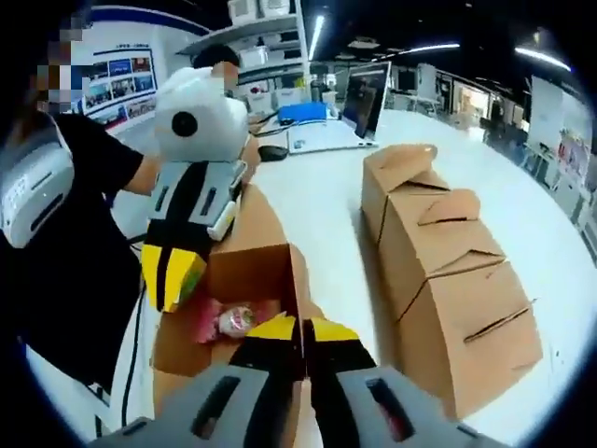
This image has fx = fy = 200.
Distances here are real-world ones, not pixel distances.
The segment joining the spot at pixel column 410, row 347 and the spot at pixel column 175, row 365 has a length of 17.8 cm.
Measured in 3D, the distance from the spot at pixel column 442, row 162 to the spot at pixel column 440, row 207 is 40.6 cm.
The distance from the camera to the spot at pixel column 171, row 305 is 10.3 cm.
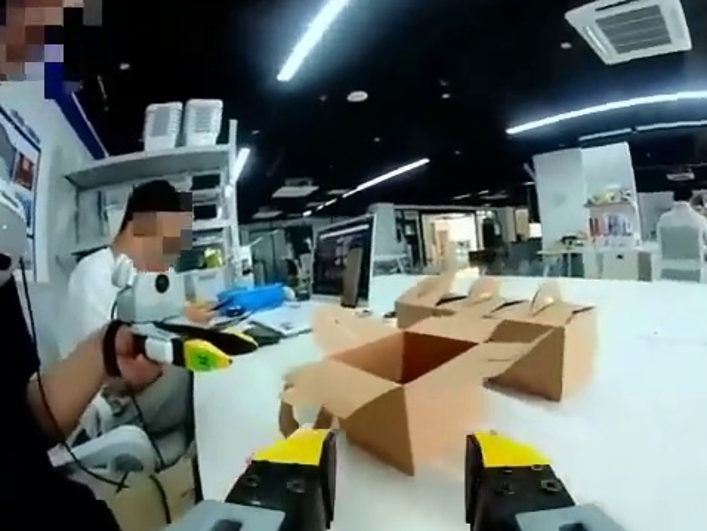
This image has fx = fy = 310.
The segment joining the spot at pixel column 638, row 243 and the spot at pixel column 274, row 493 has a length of 409.7 cm.
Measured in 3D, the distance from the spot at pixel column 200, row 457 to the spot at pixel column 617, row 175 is 443.9 cm.
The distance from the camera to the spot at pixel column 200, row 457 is 23.9 cm.
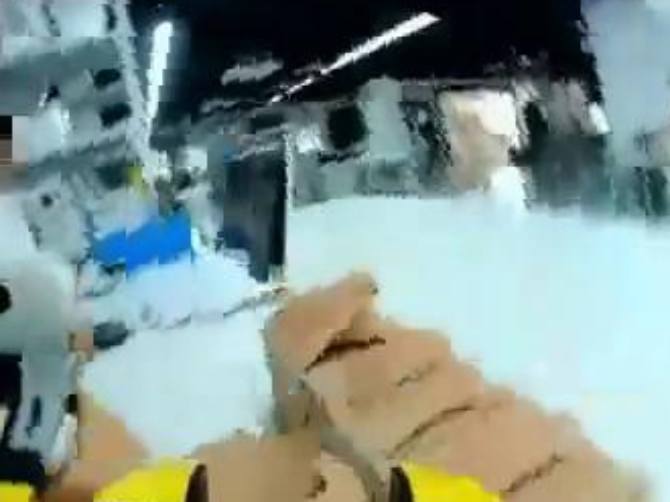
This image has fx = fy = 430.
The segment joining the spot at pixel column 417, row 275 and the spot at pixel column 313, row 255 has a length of 12.2 cm.
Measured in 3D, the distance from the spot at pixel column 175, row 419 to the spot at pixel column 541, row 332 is 30.1 cm.
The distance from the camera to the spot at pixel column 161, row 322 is 35.4 cm.
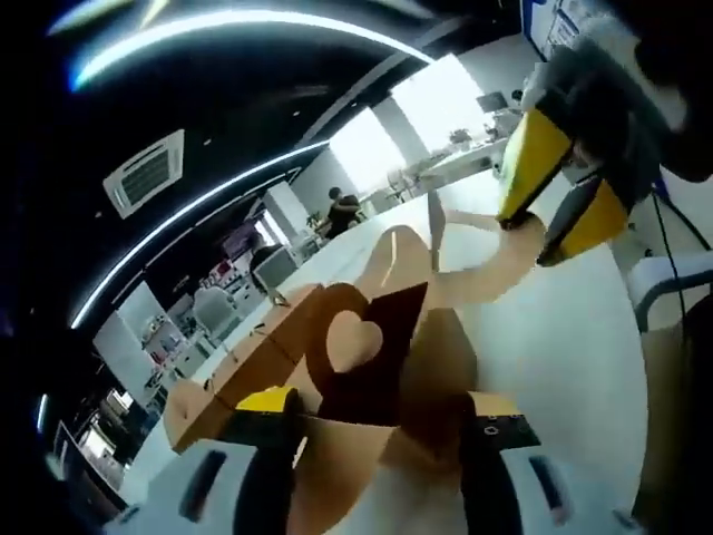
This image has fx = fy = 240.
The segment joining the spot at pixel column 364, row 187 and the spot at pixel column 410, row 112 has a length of 192.7 cm.
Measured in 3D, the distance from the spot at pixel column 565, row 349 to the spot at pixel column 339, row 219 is 342.8 cm.
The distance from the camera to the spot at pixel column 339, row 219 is 332.5 cm.
